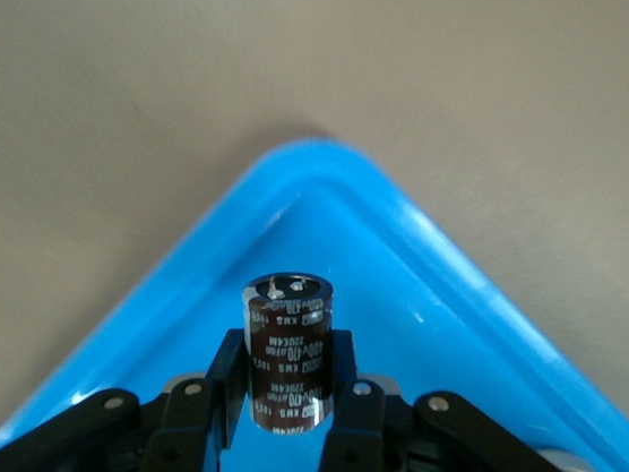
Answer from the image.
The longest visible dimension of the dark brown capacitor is 5 cm.
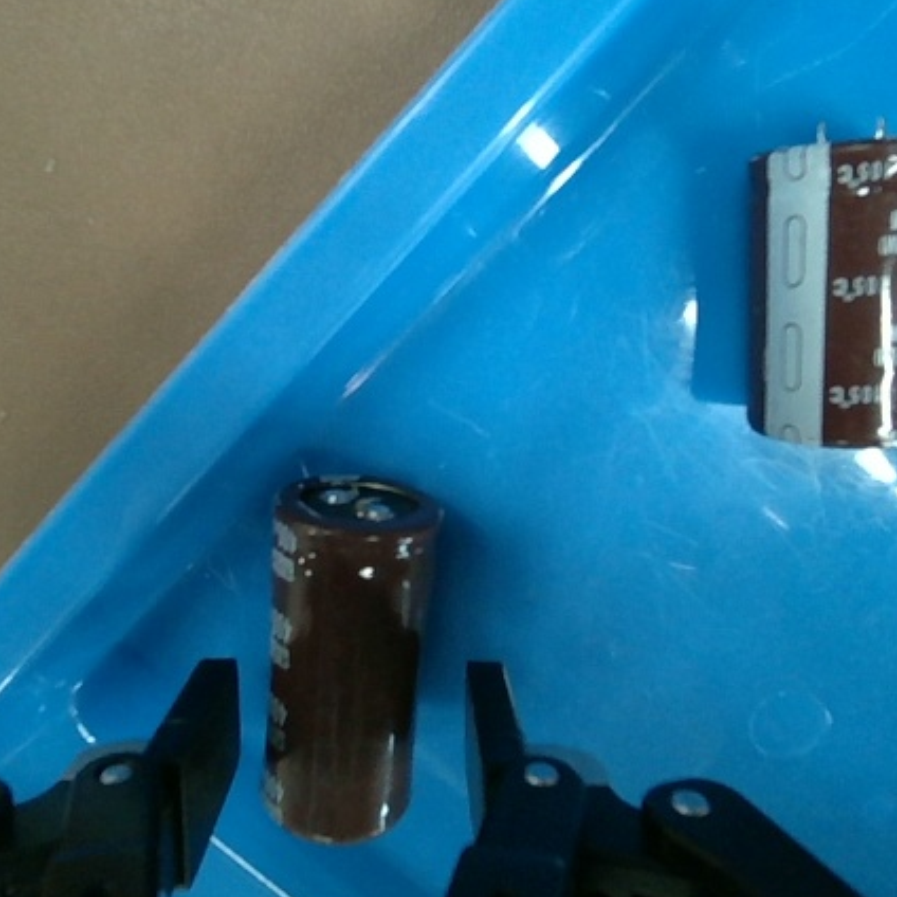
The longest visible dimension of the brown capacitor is 7 cm.
